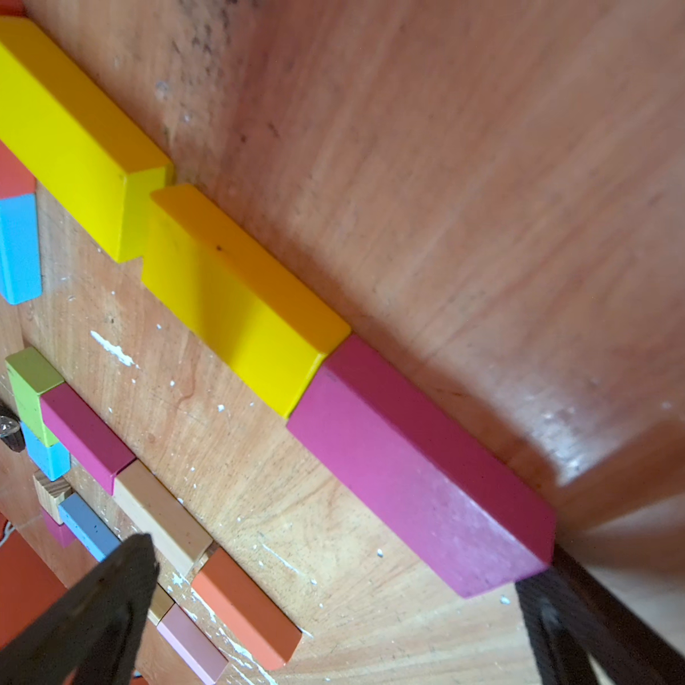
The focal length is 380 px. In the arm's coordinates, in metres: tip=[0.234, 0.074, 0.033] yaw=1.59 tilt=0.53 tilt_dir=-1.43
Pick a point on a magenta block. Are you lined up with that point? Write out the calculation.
Magenta block: pixel (431, 481)
Going straight down, the gripper lands at: (385, 476)
Offset right in the image ≈ 0.015 m
Offset up in the image ≈ 0.023 m
Image right, in the arm's axes = (cos(yaw), sin(yaw)) = (cos(1.59), sin(1.59)) = (-0.019, 1.000)
Image up, in the arm's axes = (-sin(yaw), cos(yaw)) = (-1.000, -0.019)
Move = offset right × image right + offset up × image up = 0.015 × (-0.019, 1.000) + 0.023 × (-1.000, -0.019) = (-0.023, 0.015) m
Goal = tip + move = (0.234, 0.074) + (-0.023, 0.015) = (0.211, 0.089) m
Length of the move = √((-0.023)² + 0.015²) = 0.027 m
Lined up (within 0.02 m)? 0.027 ≥ 0.02, so no
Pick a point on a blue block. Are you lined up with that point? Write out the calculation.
Blue block: pixel (1, 222)
Going straight down, the gripper lands at: (385, 476)
Offset right in the image ≈ -0.159 m
Offset up in the image ≈ 0.052 m
Image right, in the arm's axes = (cos(yaw), sin(yaw)) = (cos(1.59), sin(1.59)) = (-0.019, 1.000)
Image up, in the arm's axes = (-sin(yaw), cos(yaw)) = (-1.000, -0.019)
Move = offset right × image right + offset up × image up = -0.159 × (-0.019, 1.000) + 0.052 × (-1.000, -0.019) = (-0.049, -0.160) m
Goal = tip + move = (0.234, 0.074) + (-0.049, -0.160) = (0.185, -0.086) m
Length of the move = √((-0.049)² + (-0.160)²) = 0.167 m
Lined up (within 0.02 m)? 0.167 ≥ 0.02, so no
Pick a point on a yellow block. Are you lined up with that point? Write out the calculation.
Yellow block: pixel (69, 134)
Going straight down, the gripper lands at: (385, 476)
Offset right in the image ≈ -0.088 m
Offset up in the image ≈ 0.084 m
Image right, in the arm's axes = (cos(yaw), sin(yaw)) = (cos(1.59), sin(1.59)) = (-0.019, 1.000)
Image up, in the arm's axes = (-sin(yaw), cos(yaw)) = (-1.000, -0.019)
Move = offset right × image right + offset up × image up = -0.088 × (-0.019, 1.000) + 0.084 × (-1.000, -0.019) = (-0.082, -0.090) m
Goal = tip + move = (0.234, 0.074) + (-0.082, -0.090) = (0.152, -0.016) m
Length of the move = √((-0.082)² + (-0.090)²) = 0.122 m
Lined up (within 0.02 m)? 0.122 ≥ 0.02, so no
